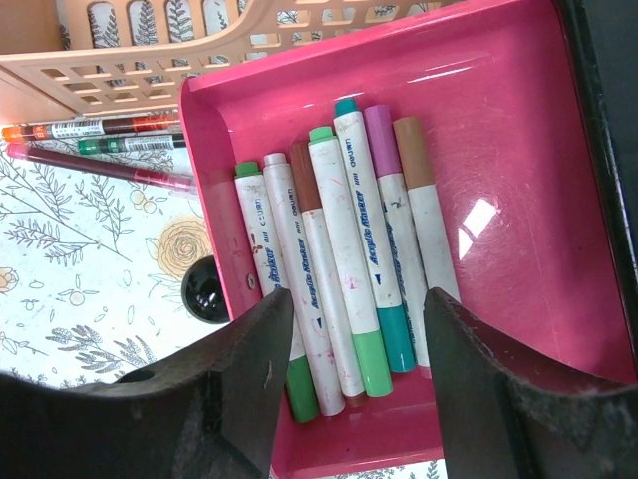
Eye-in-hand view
<question>How far away from the viewer does the spot at pixel (112, 57) sit? [m] Digits only.</question>
<answer>0.215</answer>
<question>Estimate the camera's range to the spot at pixel (572, 263). [m] Digits only.</question>
<answer>0.179</answer>
<question>For this image, determine the depth of the spot at pixel (573, 119). [m] Digits only.</question>
<answer>0.168</answer>
<question>I'd like to know how much farther the spot at pixel (193, 225) is than the spot at pixel (497, 433) from where the camera is. [m] Digits only.</question>
<answer>0.236</answer>
